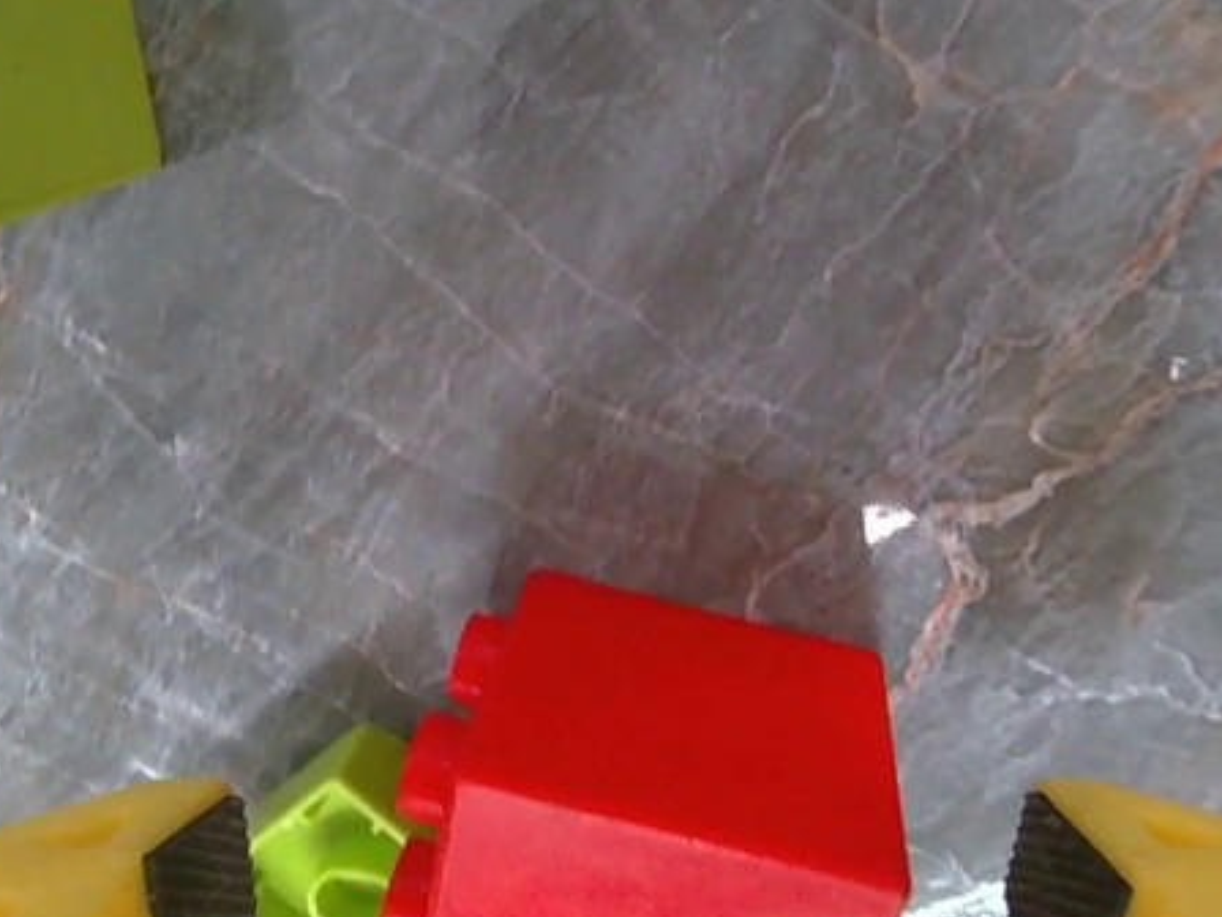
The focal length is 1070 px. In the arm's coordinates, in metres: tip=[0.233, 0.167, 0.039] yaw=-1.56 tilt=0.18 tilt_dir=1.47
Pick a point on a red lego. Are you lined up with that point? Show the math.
Red lego: pixel (658, 891)
Going straight down, the gripper lands at: (629, 826)
Gap right in the image ≈ 0.004 m
Gap up in the image ≈ 0.000 m
Image right, in the arm's axes = (cos(yaw), sin(yaw)) = (cos(-1.56), sin(-1.56)) = (0.011, -1.000)
Image up, in the arm's axes = (-sin(yaw), cos(yaw)) = (1.000, 0.011)
Move = gap right * image right + gap up * image up = 0.004 * (0.011, -1.000) + 0.000 * (1.000, 0.011) = (0.000, -0.004) m
Goal = tip + move = (0.233, 0.167) + (0.000, -0.004) = (0.233, 0.163) m
Distance to move = sqrt(0.000^2 + (-0.004)^2) = 0.004 m
Lined up (within 0.02 m)? 0.004 < 0.02, so yes
